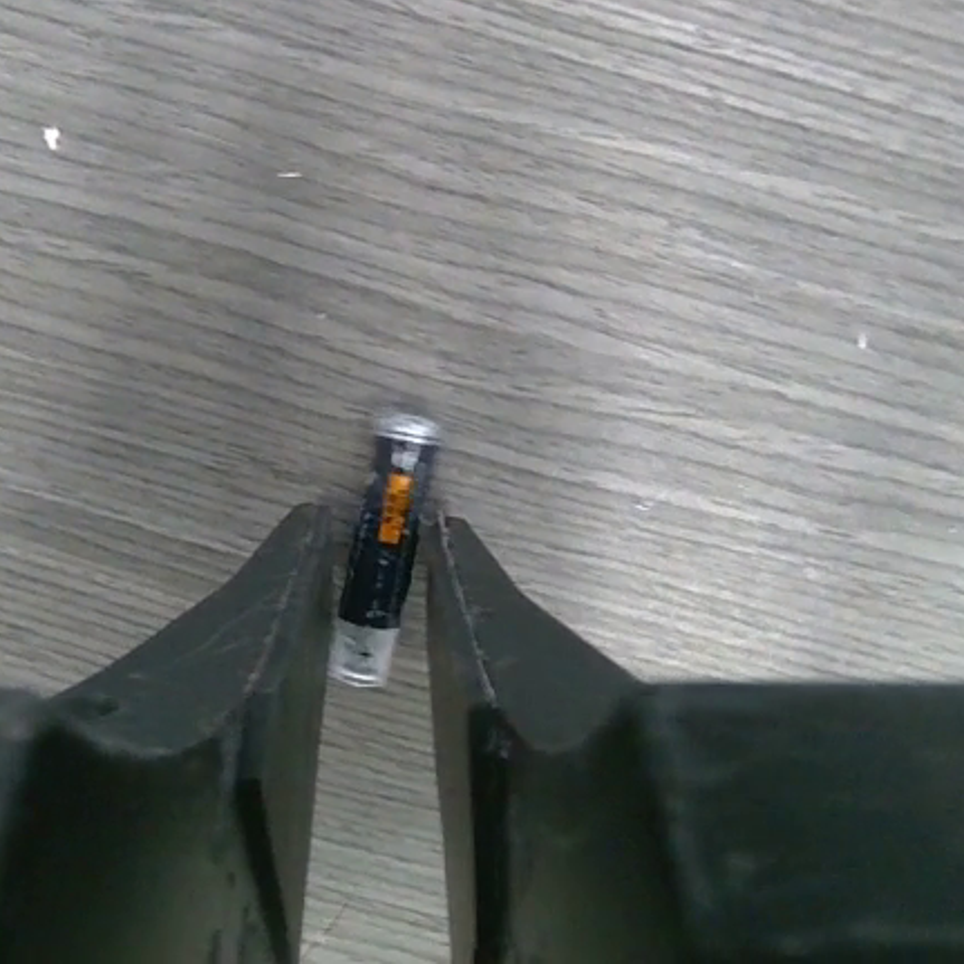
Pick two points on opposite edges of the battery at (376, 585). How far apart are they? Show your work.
Actual span ≈ 4.4 cm
Edges: (356, 686), (412, 414)
Span in the image = √((412 − 356)² + (686 − 414)²) = 278 px
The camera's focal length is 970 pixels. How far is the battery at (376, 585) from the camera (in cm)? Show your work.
Depth = focal length × actual span / span in the image = 970 × 4.4 / 278 = 15.4 cm
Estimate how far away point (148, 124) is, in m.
0.15
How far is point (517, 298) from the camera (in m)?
0.15
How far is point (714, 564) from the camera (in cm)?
15.4
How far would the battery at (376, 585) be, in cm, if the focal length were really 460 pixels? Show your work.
Depth = focal length × actual span / span in the image = 460 × 4.4 / 278 = 7.3 cm
